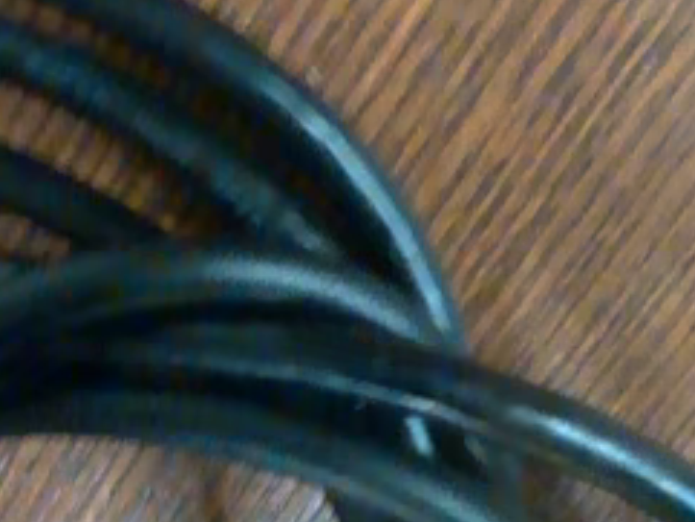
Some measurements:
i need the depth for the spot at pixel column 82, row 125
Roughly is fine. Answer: 4 inches.
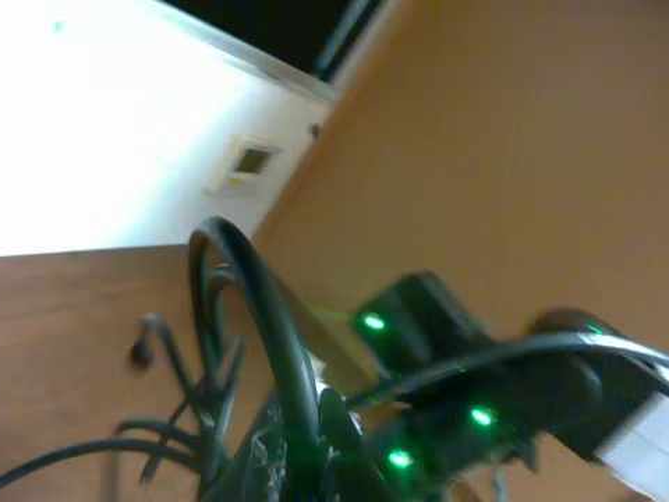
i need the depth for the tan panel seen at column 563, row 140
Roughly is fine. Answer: 29 inches.
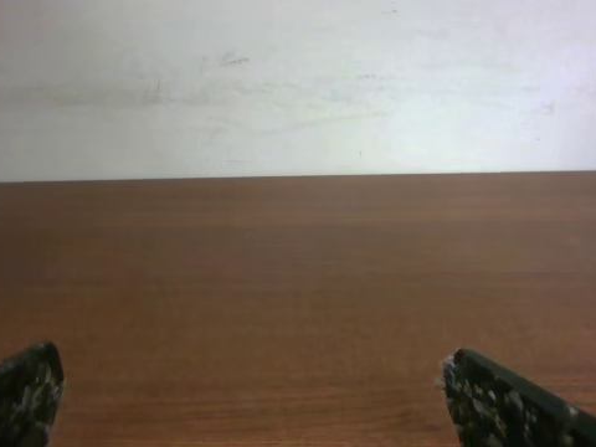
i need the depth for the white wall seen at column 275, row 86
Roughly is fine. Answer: 22 inches.
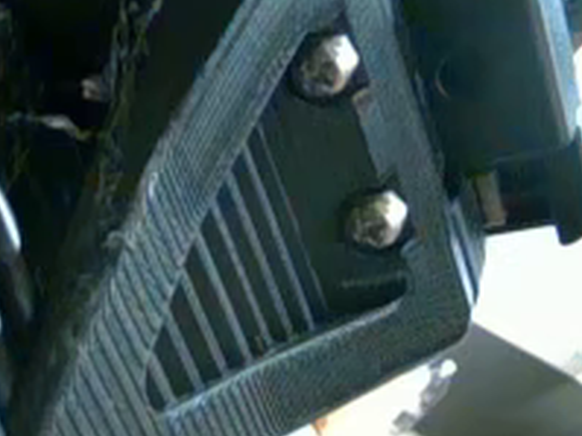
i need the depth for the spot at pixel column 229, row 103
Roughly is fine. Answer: 4 inches.
